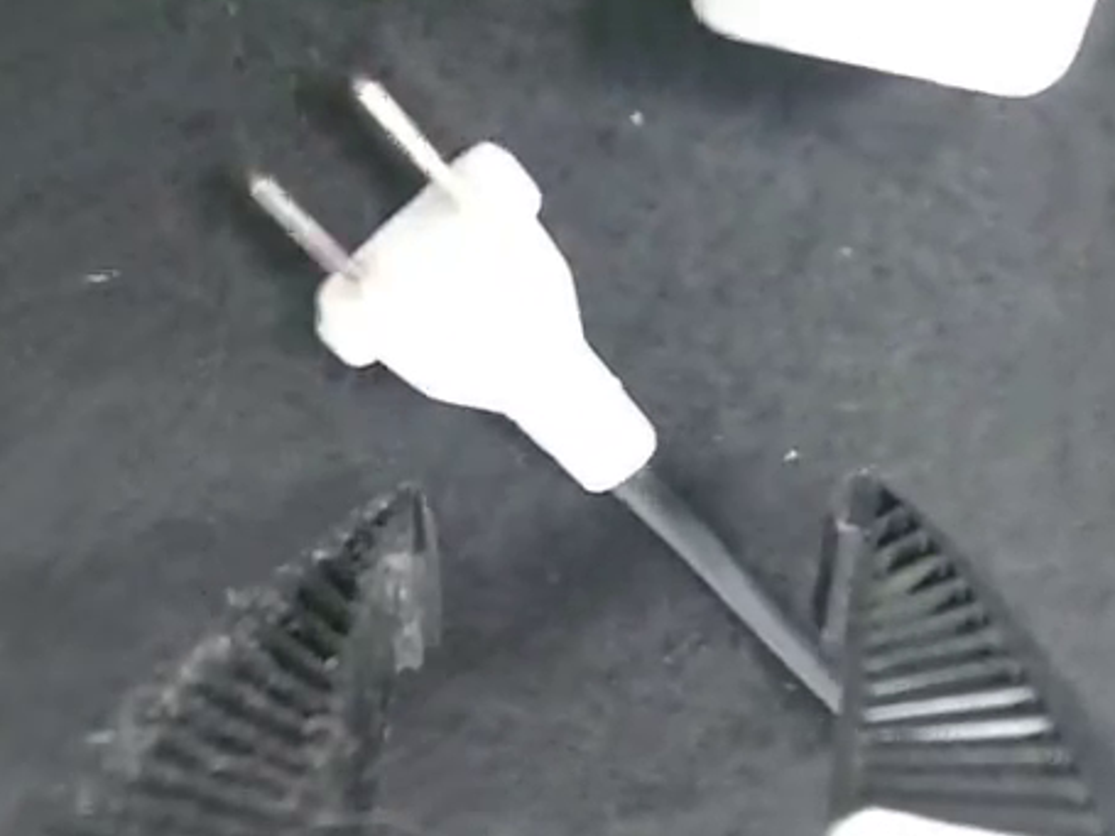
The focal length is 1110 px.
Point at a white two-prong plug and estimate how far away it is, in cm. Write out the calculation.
Pixel: (454, 297)
Opposite edges: (340, 354), (556, 250)
Apparent size = sqrt((556 - 340)^2 + (354 - 250)^2) = 240 px
True size ≈ 2.5 cm
Depth = focal length * true size / apparent size = 1110 * 2.5 / 240 = 11.6 cm
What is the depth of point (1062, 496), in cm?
14.4
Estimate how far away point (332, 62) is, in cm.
10.7
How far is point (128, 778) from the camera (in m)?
0.085
